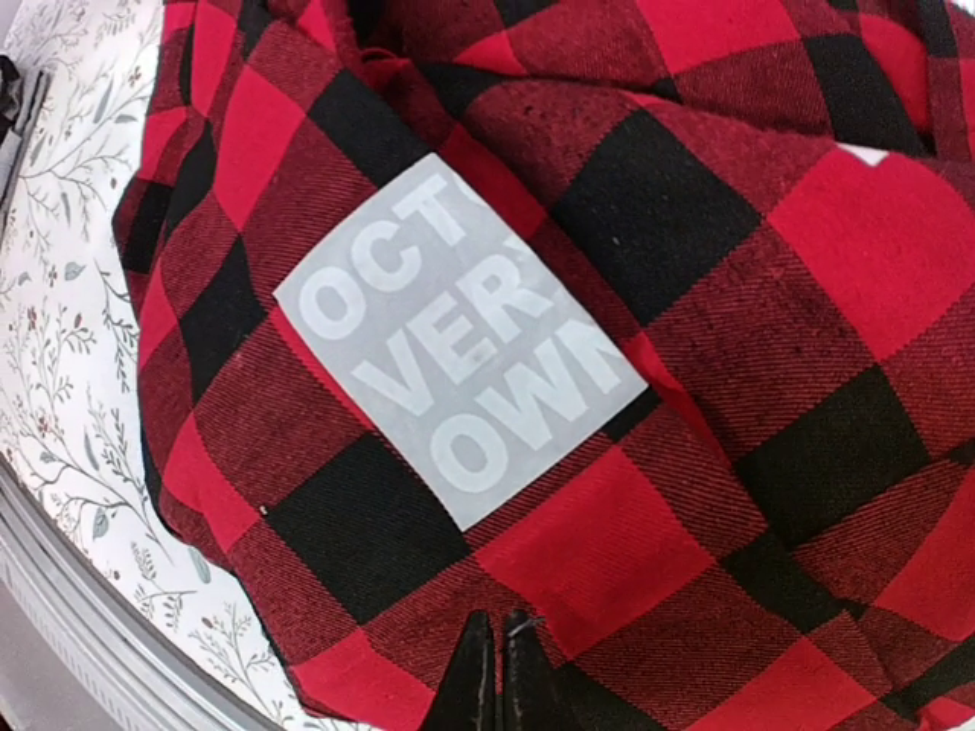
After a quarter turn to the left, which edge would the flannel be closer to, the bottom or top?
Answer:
Top
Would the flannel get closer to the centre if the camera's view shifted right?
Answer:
Yes
